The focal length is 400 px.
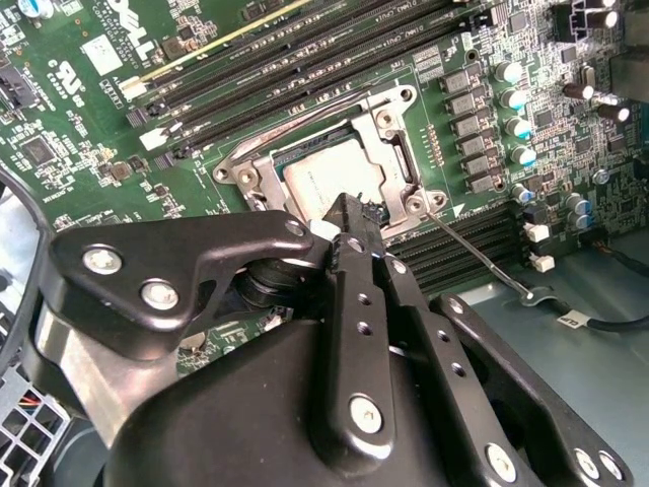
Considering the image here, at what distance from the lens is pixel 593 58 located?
17.8 cm

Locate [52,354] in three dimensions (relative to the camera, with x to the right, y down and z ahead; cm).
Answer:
(-4.9, 2.1, 7.2)

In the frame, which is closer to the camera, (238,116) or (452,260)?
(238,116)

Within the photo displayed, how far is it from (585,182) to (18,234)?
308 mm

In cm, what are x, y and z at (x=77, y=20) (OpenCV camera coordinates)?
(-10.1, -9.1, 16.3)

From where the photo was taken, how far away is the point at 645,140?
7.75 inches

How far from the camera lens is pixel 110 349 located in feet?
0.23

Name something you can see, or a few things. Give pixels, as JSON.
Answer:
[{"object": "thin locking lever", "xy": [476, 254]}]

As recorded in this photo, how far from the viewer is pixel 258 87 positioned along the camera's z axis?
0.578 ft

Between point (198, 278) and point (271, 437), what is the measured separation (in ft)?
0.12

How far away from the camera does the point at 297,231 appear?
117 mm

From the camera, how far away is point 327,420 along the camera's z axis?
6.2 centimetres

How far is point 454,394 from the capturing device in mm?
76

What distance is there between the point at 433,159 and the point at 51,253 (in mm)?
169

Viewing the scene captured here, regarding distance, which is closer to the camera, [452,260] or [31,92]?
[31,92]

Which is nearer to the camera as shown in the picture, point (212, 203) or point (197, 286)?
point (197, 286)

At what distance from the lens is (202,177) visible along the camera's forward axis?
0.647ft

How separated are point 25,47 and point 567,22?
22.7 cm
